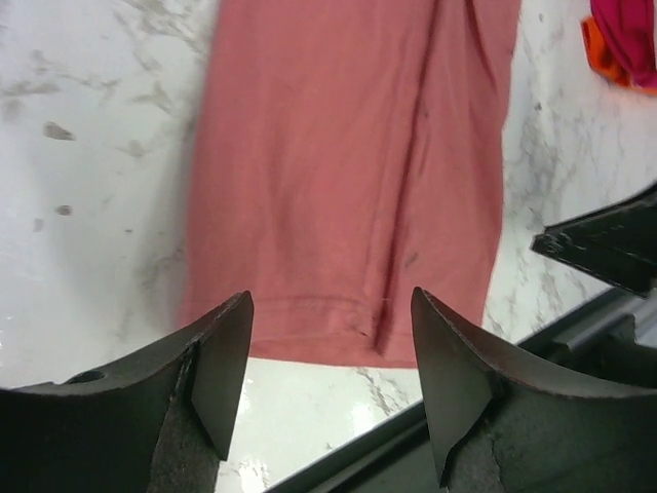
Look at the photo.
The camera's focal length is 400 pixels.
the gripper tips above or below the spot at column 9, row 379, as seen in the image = above
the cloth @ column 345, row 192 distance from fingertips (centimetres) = 12.8
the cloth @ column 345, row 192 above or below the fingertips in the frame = above
